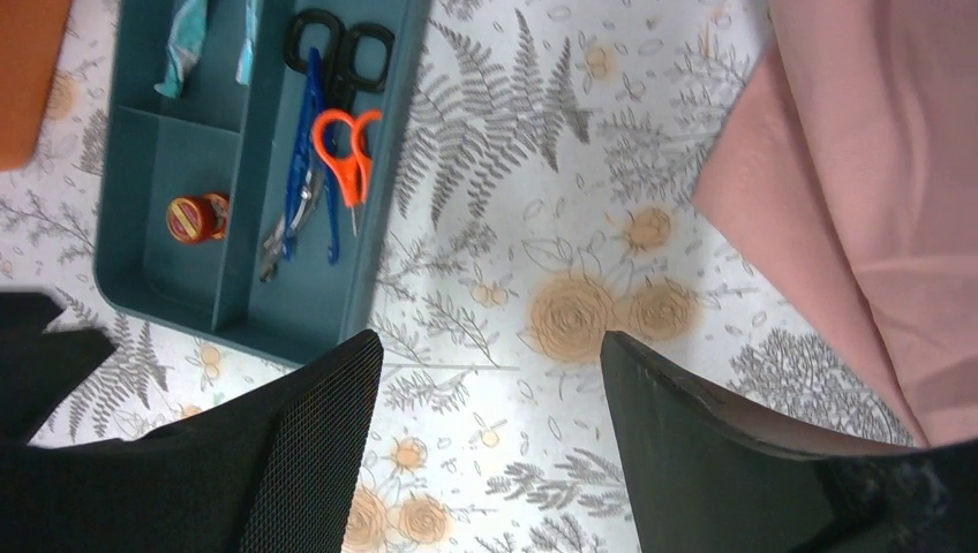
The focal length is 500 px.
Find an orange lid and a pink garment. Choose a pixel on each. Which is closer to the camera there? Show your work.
Orange lid: at (192, 221), depth ≈ 26.5 cm
Pink garment: at (836, 189), depth ≈ 18.9 cm
Compare the depths: 18.9 < 26.5
Answer: pink garment
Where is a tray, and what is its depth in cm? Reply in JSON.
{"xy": [202, 143], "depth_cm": 27.7}
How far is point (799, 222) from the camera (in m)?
0.21
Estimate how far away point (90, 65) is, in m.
0.29
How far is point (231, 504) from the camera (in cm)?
6.7
